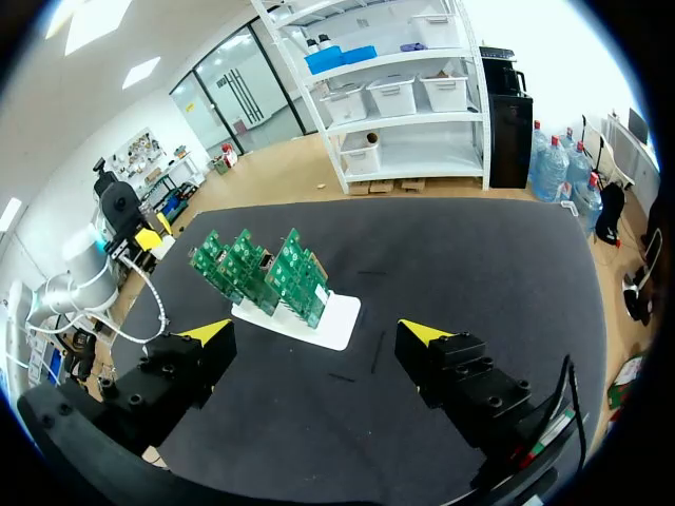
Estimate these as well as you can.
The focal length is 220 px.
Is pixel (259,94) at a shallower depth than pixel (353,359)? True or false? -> False
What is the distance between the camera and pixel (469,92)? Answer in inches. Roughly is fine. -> 37
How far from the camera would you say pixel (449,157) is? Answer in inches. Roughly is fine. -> 52
